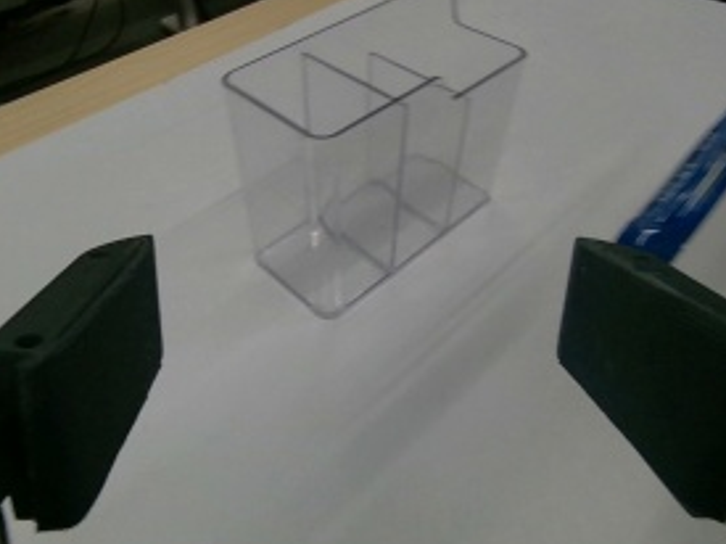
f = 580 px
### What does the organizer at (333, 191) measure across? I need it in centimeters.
about 13.3 centimeters

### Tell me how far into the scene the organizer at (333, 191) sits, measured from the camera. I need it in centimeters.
about 21.3 centimeters

